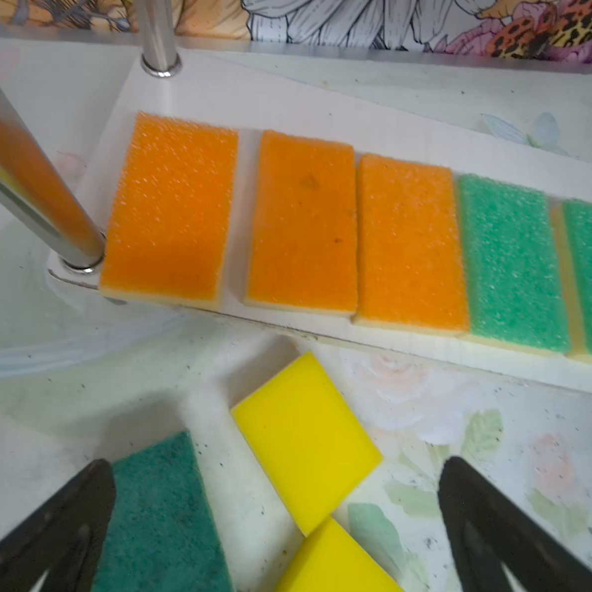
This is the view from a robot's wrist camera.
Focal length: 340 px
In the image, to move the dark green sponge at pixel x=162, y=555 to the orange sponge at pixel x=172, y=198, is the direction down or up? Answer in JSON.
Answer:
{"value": "up"}
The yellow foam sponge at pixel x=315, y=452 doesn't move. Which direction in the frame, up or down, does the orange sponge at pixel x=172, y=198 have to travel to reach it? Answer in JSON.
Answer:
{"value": "down"}
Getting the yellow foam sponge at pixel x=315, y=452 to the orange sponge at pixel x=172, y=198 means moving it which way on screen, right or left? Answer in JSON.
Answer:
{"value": "left"}
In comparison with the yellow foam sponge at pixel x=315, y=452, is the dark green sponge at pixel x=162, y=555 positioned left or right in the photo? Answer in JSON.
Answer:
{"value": "left"}
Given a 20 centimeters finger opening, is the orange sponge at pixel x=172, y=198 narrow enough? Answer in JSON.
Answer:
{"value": true}
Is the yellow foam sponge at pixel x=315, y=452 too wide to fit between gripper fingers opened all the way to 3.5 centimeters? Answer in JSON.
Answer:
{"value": true}
